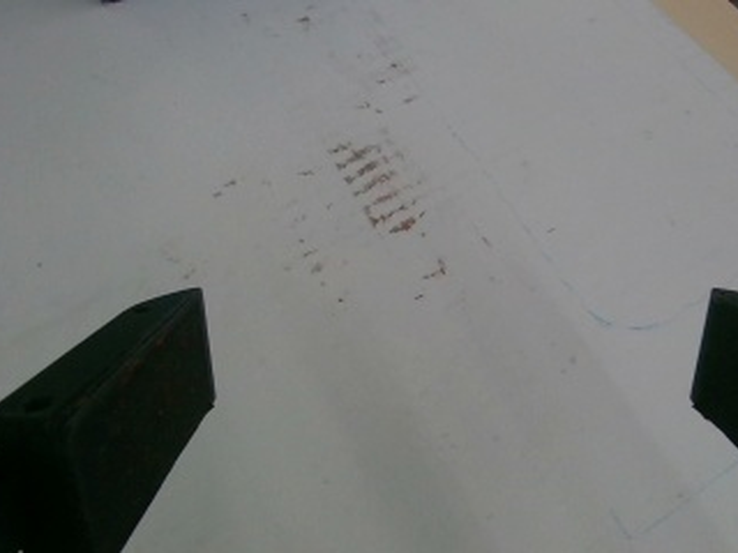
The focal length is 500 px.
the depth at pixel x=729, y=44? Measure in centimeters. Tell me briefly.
I'd estimate 36.1 cm.
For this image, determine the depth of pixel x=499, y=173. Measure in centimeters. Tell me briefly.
Approximately 29.9 cm.
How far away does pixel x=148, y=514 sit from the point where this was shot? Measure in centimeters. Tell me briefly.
Somewhere near 22.5 cm.
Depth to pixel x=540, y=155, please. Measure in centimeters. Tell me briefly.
30.5 cm, roughly.
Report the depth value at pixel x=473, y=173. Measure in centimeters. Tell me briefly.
About 30.0 cm from the camera.
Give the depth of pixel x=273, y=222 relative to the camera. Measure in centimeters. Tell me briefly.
28.7 cm or so.
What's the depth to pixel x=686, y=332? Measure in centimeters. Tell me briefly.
I'd say 25.6 cm.
